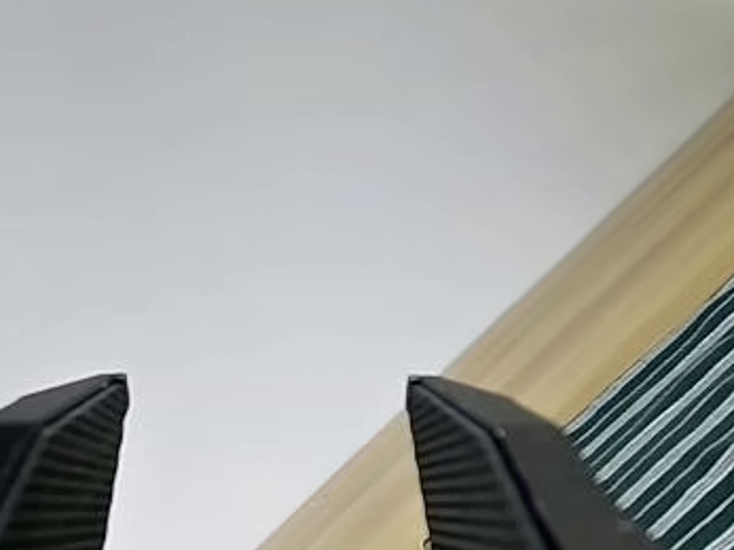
Please compute the straight-line distance between the surface at (618,333) and the surface at (690,506).
It comes to 23 cm.

Work out which of the surface at (726,199) and the surface at (466,438) is closer to the camera.
That's the surface at (466,438).

Quick one: the surface at (436,493) nearer the lens than the surface at (618,333)? Answer yes or no.
yes

